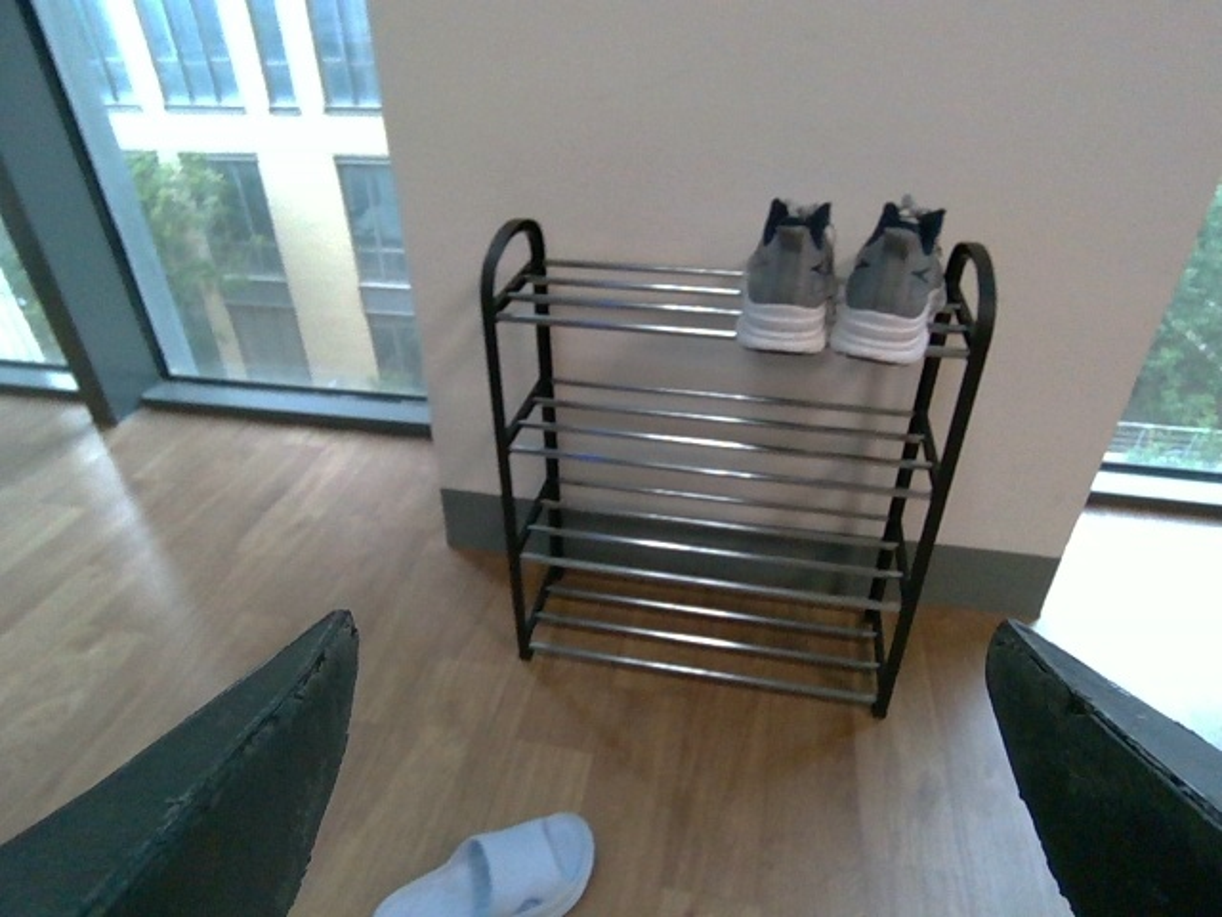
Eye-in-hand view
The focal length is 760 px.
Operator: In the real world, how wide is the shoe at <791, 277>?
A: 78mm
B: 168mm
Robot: A: 78mm
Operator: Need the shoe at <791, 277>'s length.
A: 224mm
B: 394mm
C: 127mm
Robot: C: 127mm
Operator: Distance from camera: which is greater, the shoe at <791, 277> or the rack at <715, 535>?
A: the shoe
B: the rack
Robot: B: the rack
